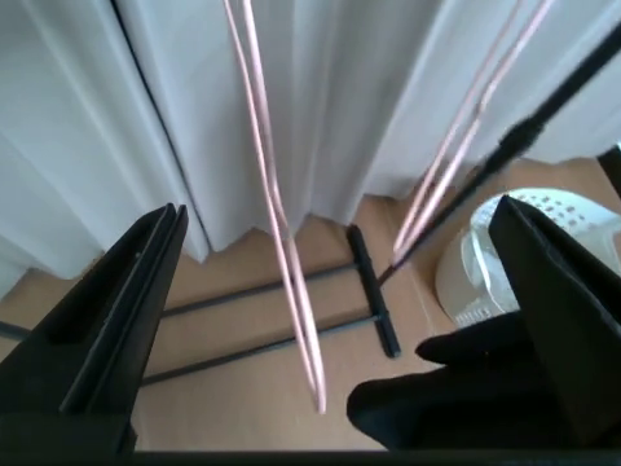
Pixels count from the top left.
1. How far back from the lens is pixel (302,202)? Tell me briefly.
From where the picture was taken, pixel (302,202) is about 46.1 inches away.
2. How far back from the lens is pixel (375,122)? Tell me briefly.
From where the picture was taken, pixel (375,122) is about 33.6 inches away.
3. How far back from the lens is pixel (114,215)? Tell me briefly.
From where the picture was taken, pixel (114,215) is about 35.0 inches away.
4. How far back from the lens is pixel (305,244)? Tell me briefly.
From where the picture was taken, pixel (305,244) is about 51.6 inches away.
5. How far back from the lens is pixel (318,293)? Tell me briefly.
From where the picture was taken, pixel (318,293) is about 49.3 inches away.
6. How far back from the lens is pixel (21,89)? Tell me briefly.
From where the picture was taken, pixel (21,89) is about 21.2 inches away.
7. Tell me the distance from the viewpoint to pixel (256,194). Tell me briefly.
In this image, the depth of pixel (256,194) is roughly 44.0 inches.
